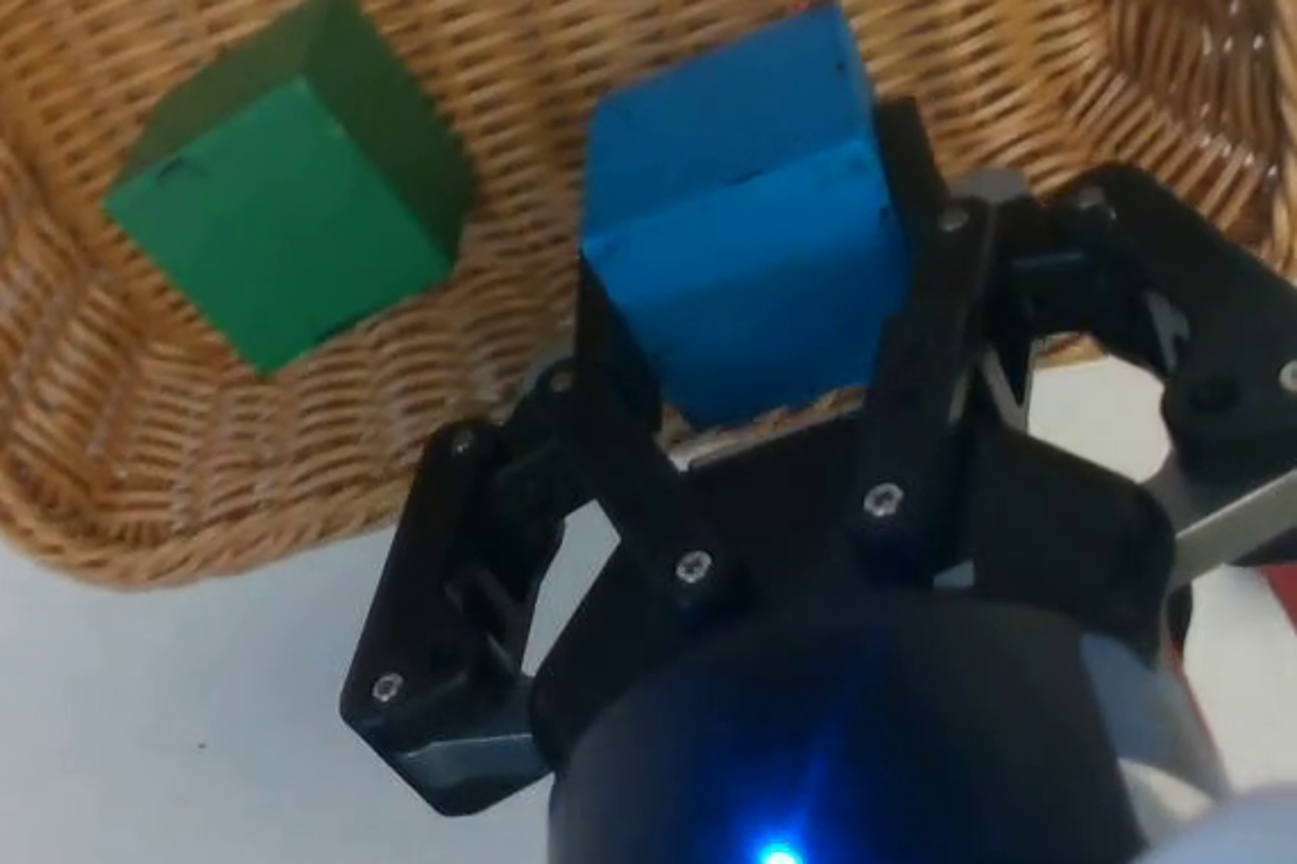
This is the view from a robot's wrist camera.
**If I poke the wicker basket at [1082, 1] on its right side, will it slide toward the centre of the photo?**
yes

**Suppose two grippers wait at opposite side edges of the image. Which one, left or right, has the shorter reach to the green block at [295, 187]?**
left

**Taking min over x of the image's centre point and the green block at [295, 187], which would be picked, the centre or the object?**
the object

